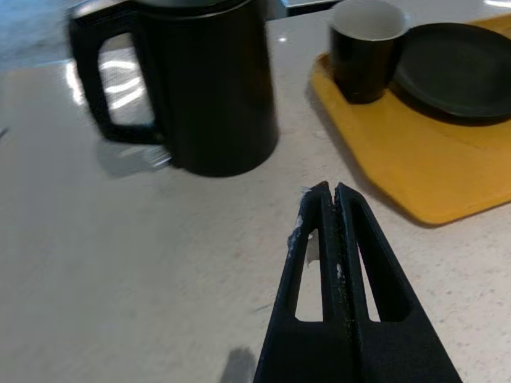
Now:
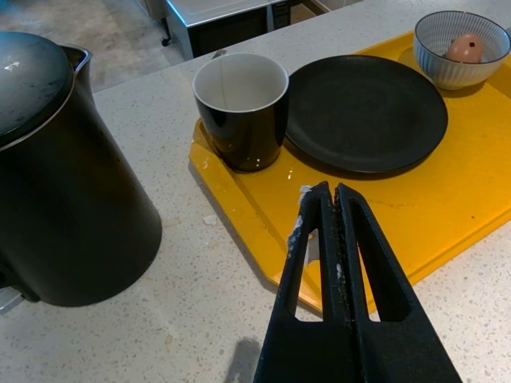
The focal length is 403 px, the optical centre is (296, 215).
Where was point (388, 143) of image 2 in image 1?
[482, 98]
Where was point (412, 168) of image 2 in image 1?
[499, 122]
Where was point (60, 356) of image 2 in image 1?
[194, 209]
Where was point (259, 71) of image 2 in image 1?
[383, 16]
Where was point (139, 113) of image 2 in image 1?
hidden
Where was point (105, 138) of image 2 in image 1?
[267, 36]
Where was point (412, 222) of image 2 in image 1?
[495, 163]
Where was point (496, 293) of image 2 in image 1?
out of view
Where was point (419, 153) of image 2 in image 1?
[510, 109]
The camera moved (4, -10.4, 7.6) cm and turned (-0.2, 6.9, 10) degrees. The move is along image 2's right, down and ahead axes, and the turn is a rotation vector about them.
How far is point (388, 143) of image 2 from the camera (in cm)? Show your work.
Match in image 1: (482, 98)
Lens distortion: small
Corrected for the turn = (482, 98) rotated by (0.2, -6.9, -10) degrees = (405, 76)
Parallax in y = 76 − 143 = -67 px
Pixels from centre = 76 − 215 = -139 px
Depth = (focal length × move down − pixels from centre × move ahead) / parallax = (403 × (-10.4) − (-139) × 7.6) / (-67) = (-4191.2 − (-1056.4)) / (-67) = -3134.8 / (-67) = 46.8 cm
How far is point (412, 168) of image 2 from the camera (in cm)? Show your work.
Match in image 1: (499, 122)
Lens distortion: small
Corrected for the turn = (499, 122) rotated by (0.2, -6.9, -10) degrees = (424, 97)
Parallax in y = 97 − 168 = -71 px
Pixels from centre = 97 − 215 = -118 px
Depth = (focal length × move down − pixels from centre × move ahead) / parallax = (403 × (-10.4) − (-118) × 7.6) / (-71) = (-4191.2 − (-896.8)) / (-71) = -3294.4 / (-71) = 46.4 cm
